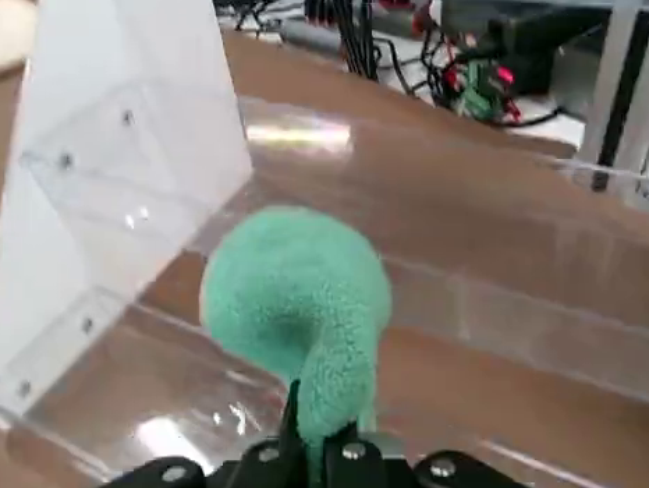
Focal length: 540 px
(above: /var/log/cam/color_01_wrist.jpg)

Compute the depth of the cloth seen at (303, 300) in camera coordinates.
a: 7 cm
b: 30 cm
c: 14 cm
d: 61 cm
c
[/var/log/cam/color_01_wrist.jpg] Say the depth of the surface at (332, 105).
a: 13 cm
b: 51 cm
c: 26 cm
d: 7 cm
b
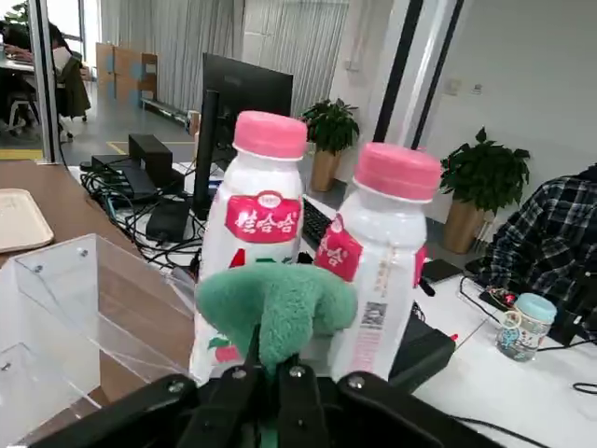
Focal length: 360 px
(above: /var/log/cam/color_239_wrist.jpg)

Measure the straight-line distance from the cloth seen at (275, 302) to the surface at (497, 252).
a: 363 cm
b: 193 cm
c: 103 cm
c
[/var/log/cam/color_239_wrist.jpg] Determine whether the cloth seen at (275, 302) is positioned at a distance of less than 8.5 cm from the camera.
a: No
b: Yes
a
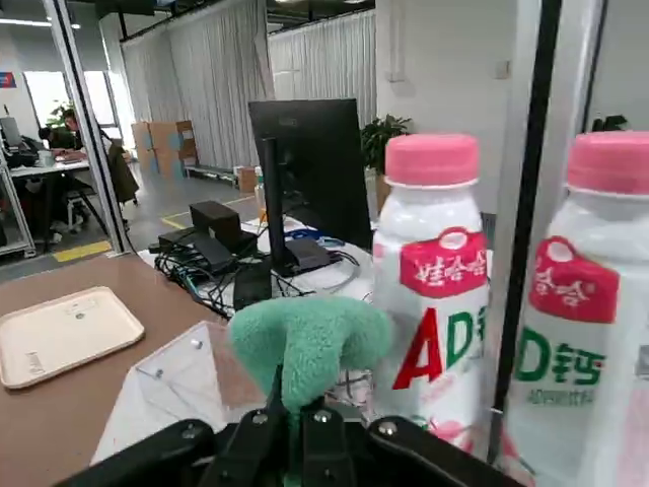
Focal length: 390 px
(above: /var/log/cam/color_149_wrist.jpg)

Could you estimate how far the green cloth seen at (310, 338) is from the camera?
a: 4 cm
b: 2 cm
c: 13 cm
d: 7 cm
c
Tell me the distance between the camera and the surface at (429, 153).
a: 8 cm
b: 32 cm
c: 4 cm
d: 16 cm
d
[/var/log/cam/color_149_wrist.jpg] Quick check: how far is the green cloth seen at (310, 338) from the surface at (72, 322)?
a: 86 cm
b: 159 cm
a
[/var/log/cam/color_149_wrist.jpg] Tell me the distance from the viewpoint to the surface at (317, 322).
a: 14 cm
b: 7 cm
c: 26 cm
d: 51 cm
a
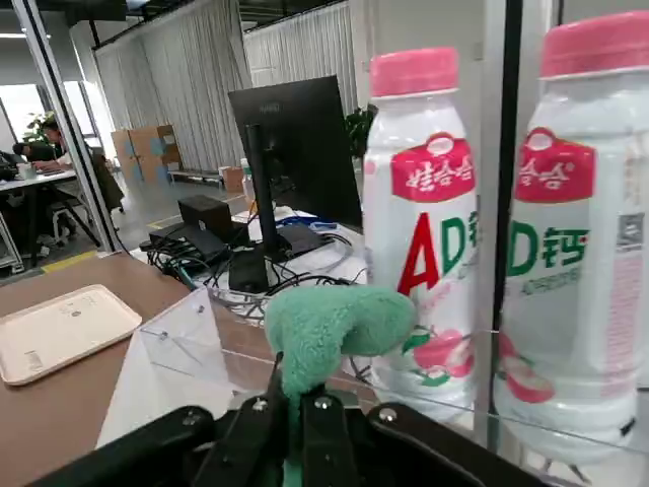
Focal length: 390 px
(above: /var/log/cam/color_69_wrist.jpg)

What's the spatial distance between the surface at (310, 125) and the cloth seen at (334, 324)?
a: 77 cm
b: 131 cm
a
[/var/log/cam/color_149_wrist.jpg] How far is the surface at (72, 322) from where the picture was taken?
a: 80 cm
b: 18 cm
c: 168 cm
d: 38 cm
a
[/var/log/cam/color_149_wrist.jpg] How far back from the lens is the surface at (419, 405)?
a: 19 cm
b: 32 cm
a
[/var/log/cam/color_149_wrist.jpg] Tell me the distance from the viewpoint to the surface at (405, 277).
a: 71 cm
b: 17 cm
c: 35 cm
b
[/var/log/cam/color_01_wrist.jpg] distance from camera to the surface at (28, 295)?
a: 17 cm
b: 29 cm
b
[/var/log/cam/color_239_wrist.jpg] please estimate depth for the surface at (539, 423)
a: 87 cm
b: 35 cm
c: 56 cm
c
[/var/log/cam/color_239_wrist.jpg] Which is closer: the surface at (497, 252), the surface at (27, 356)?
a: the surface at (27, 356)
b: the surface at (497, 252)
a
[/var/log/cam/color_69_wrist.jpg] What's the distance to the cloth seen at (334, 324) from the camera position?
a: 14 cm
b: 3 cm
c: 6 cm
a
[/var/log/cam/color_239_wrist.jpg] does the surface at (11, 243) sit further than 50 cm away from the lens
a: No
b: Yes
b
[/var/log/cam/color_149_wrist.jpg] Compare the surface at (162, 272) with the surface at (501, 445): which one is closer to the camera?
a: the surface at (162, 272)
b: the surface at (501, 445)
b
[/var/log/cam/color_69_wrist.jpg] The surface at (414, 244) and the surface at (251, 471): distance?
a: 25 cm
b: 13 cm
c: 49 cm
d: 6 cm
b
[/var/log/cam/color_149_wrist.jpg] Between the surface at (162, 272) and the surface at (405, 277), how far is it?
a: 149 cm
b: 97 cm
b
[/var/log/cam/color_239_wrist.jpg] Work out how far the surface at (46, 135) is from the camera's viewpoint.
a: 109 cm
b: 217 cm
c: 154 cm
a
